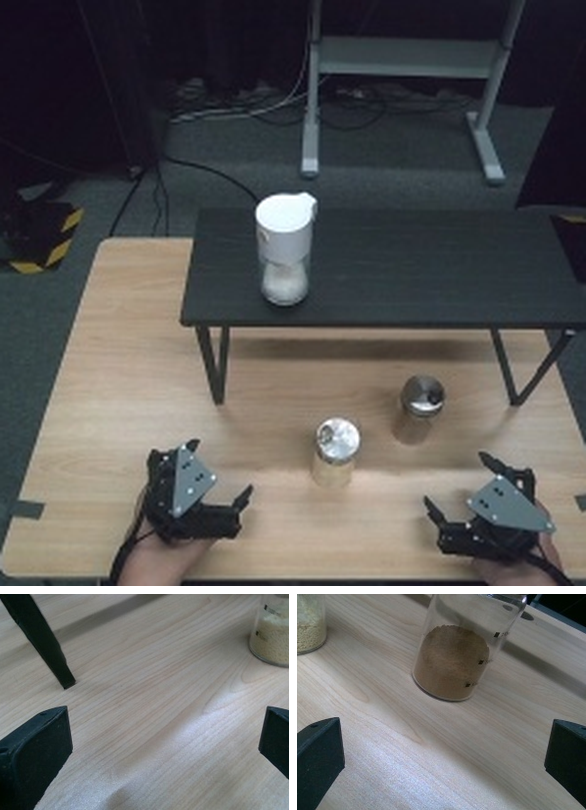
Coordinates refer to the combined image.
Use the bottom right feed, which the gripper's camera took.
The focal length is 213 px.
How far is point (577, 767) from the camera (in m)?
0.074
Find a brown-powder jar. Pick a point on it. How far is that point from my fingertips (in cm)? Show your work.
Where the fingertips would meet: pixel (441, 726), depth ≈ 11.2 cm
Brown-powder jar: pixel (457, 656), depth ≈ 14.3 cm
Ahead = object depth − fingertip depth = 14.3 − 11.2 = 3.1 cm
Right of the fingertips ≈ 1.3 cm
Down from the fingertips ≈ -4.5 cm
Distance = √(ahead² + right² + down²) = √(3.1² + 1.3² + (-4.5)²) = 5.6 cm
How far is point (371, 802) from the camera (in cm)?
10.6
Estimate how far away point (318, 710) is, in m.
0.134
